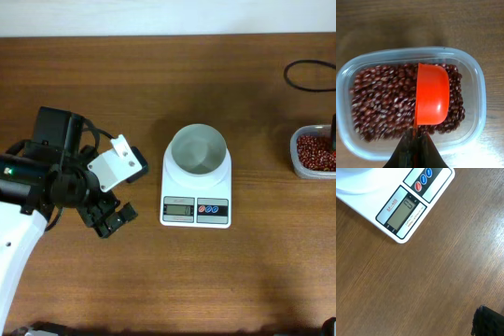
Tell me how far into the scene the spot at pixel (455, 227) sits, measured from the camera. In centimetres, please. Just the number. 32.6
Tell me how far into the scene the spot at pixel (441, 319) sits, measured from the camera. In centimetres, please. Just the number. 31.7
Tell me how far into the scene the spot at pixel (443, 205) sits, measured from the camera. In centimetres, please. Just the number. 32.3
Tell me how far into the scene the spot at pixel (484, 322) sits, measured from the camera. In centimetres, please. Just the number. 9.6
